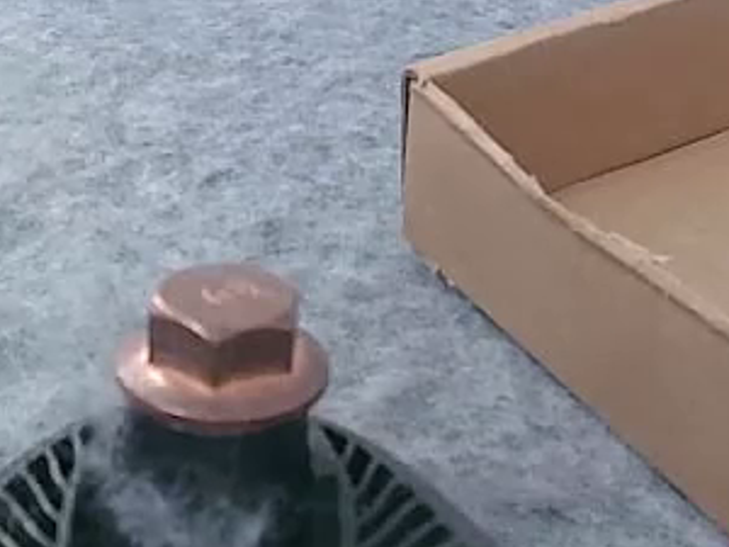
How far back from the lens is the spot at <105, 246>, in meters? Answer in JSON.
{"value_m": 0.253}

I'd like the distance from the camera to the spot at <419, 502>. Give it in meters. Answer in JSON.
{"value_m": 0.107}

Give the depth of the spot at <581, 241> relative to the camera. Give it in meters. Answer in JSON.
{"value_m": 0.180}

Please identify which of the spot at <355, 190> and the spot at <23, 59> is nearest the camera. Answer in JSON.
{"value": "spot at <355, 190>"}

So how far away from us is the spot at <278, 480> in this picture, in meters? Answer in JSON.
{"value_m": 0.109}

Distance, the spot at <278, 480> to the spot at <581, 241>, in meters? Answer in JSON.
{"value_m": 0.087}

